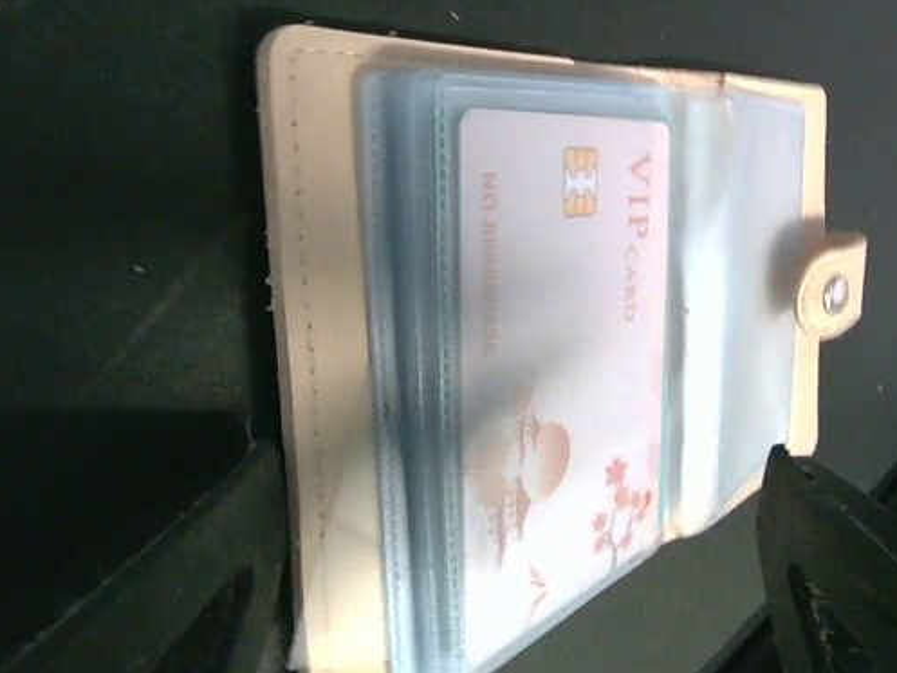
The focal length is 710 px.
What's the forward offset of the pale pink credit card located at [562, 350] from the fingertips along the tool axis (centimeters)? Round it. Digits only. 3
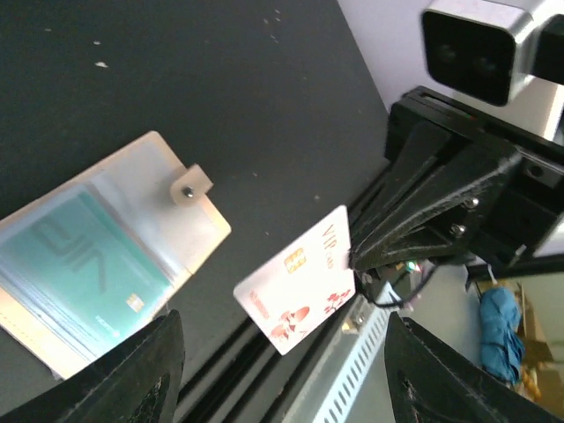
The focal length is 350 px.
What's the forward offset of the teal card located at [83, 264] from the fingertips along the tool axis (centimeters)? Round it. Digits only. 10
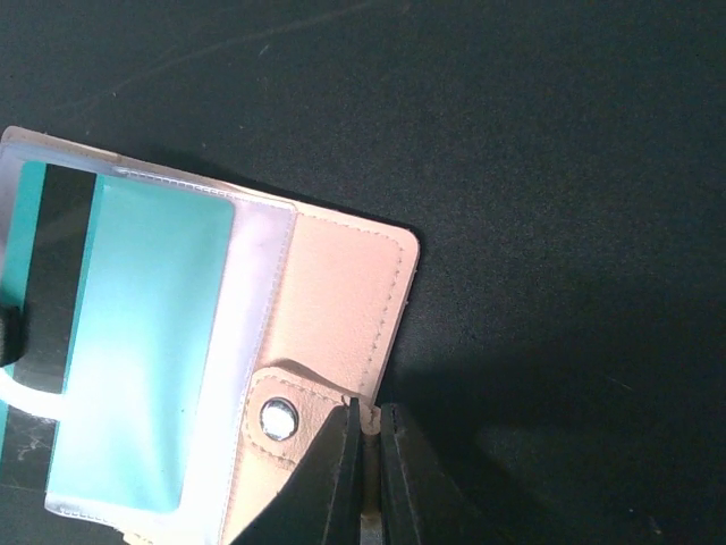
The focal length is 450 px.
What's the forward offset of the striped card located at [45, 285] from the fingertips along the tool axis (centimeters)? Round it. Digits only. 3
